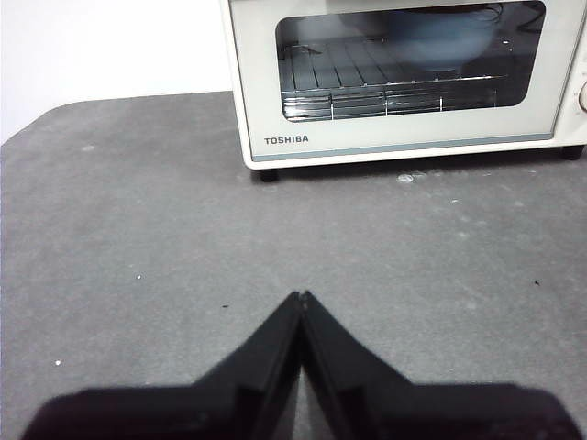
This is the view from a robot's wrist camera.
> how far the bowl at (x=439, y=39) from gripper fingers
Around 0.316 m, I'd say.
